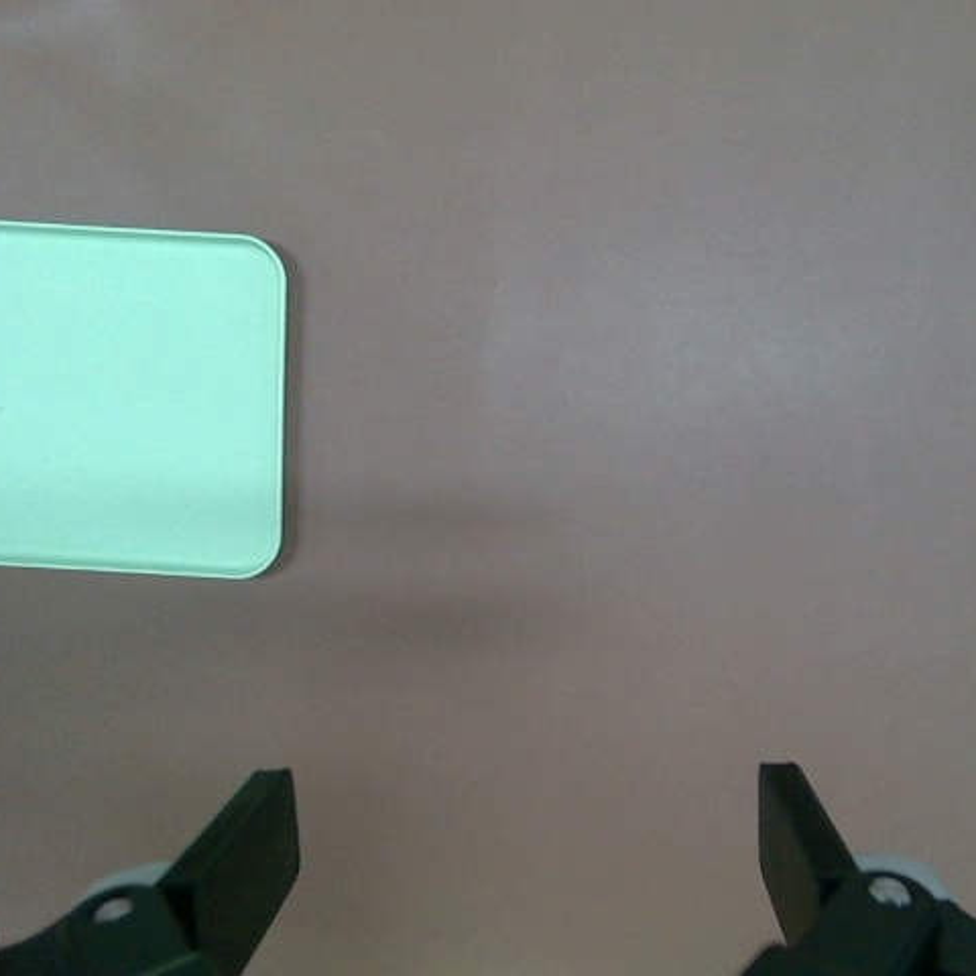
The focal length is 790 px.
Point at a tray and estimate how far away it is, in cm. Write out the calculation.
Pixel: (108, 364)
Edge pixels: (99, 568), (106, 228)
Apparent span = sqrt((106 - 99)^2 + (568 - 228)^2) = 340 px
Physical span: about 26.5 cm
Depth = focal length * physical span / apparent span = 790 * 26.5 / 340 = 61.6 cm
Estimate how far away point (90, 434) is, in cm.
61.4
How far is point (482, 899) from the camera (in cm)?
65.7
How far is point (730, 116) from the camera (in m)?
0.590
